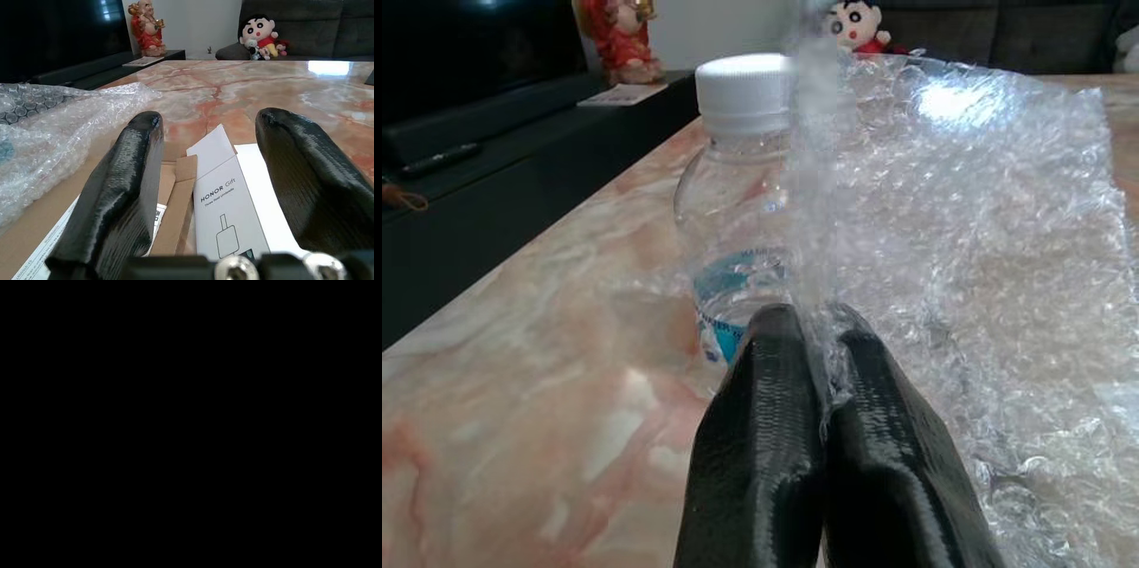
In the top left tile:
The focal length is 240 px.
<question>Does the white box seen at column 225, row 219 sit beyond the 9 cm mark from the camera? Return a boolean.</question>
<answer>true</answer>
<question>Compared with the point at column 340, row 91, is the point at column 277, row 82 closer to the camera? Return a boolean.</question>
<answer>false</answer>
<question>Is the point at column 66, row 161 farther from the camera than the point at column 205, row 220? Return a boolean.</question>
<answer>true</answer>
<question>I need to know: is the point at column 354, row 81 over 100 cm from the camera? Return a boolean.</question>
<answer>false</answer>
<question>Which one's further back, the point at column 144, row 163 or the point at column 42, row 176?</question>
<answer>the point at column 42, row 176</answer>
